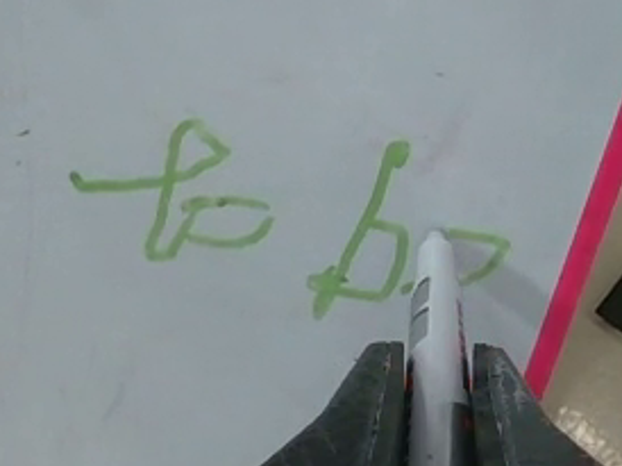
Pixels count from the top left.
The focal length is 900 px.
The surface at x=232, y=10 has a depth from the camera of 8.2 in.
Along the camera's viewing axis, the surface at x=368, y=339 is 9.2 in out.
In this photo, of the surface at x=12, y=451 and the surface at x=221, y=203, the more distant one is the surface at x=12, y=451.
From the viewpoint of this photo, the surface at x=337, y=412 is 4.4 in away.
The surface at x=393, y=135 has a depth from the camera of 8.3 in.
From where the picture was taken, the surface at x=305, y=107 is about 8.4 in away.
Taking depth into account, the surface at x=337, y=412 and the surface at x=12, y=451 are 7.0 in apart.
